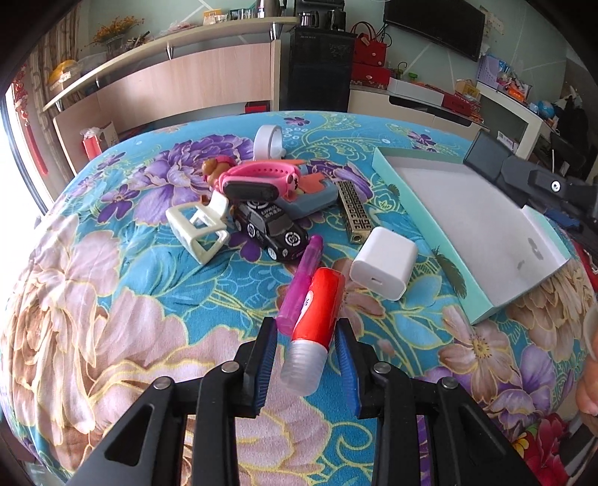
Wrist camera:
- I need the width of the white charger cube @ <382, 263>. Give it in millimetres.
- 40 mm
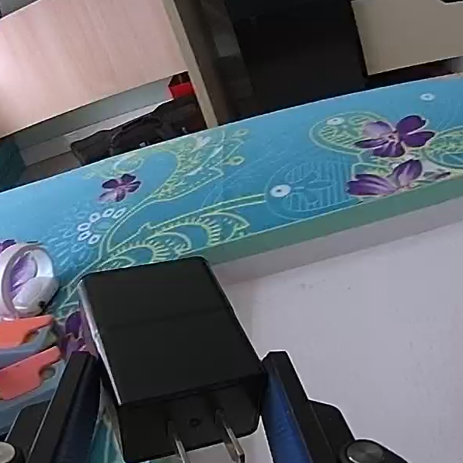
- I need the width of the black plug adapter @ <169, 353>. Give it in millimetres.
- 38 mm
